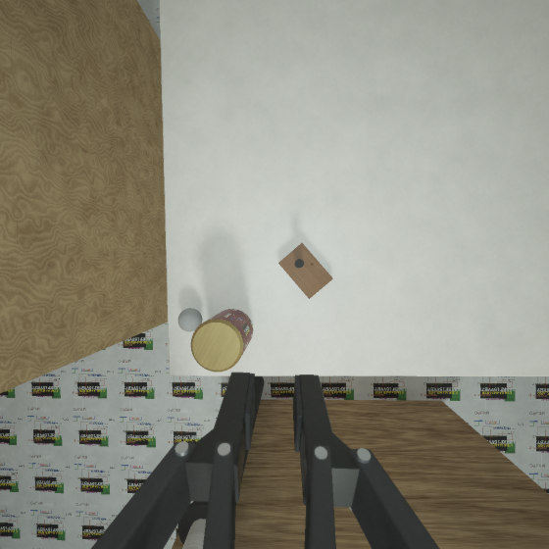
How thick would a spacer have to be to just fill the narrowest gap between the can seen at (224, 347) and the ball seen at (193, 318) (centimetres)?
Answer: 1.4
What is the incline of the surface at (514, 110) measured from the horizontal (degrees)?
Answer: 0
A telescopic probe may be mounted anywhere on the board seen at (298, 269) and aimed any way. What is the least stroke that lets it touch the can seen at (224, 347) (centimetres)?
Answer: 10.0
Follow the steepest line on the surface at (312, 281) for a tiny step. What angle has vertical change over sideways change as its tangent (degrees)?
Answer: 0
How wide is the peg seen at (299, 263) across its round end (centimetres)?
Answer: 1.4
